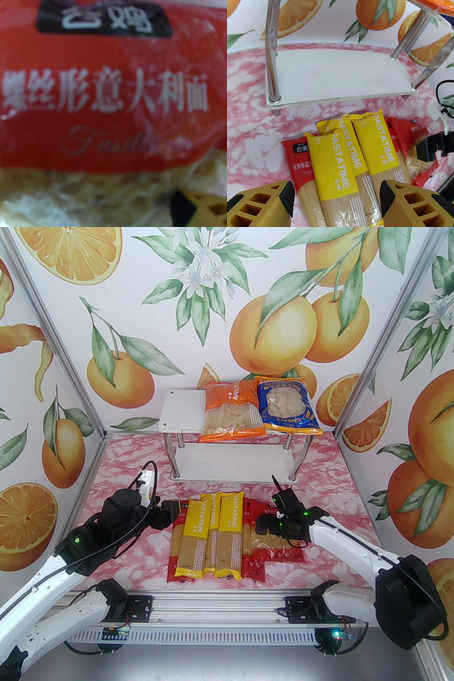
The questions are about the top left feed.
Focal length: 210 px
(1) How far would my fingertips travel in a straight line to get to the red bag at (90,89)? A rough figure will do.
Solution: Around 6 centimeters.
